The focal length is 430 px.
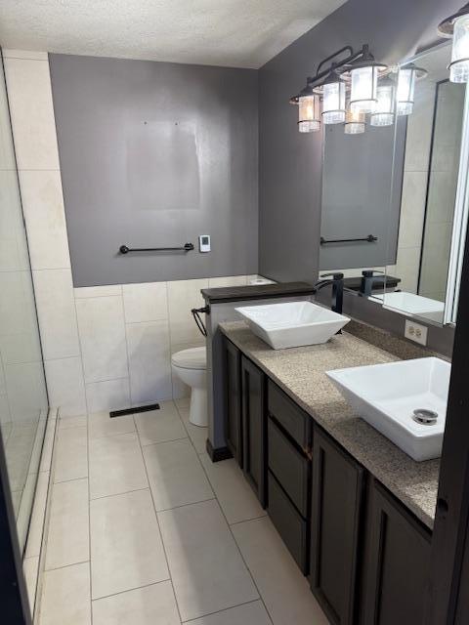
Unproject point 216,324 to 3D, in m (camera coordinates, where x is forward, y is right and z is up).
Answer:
(2.36, -0.10, -0.07)

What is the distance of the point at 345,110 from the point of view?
2.02 m

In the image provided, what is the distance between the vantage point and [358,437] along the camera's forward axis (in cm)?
125

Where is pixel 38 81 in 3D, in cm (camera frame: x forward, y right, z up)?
(261, -119, 140)

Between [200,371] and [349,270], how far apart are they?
3.80ft

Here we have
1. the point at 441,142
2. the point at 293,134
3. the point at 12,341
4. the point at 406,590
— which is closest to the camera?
the point at 406,590

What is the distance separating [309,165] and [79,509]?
226 cm

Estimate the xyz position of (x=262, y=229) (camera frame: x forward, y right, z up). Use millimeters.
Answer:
(3215, 208, 624)

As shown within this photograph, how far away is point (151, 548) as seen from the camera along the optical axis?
76.9 inches

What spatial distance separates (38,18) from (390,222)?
199cm

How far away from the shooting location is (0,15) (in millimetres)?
2082

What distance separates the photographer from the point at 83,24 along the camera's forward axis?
2.22 m

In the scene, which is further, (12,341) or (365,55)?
(12,341)

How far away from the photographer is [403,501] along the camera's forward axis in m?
1.02

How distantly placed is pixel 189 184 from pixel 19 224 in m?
1.14

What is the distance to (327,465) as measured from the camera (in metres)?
1.37

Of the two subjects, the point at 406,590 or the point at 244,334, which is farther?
the point at 244,334

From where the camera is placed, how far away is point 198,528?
81.0 inches

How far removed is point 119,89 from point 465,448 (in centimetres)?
292

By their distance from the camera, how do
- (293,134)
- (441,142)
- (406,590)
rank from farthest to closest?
(293,134) → (441,142) → (406,590)

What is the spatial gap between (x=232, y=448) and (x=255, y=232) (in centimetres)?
164

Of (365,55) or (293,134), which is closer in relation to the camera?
(365,55)

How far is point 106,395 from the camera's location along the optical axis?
3.21 meters
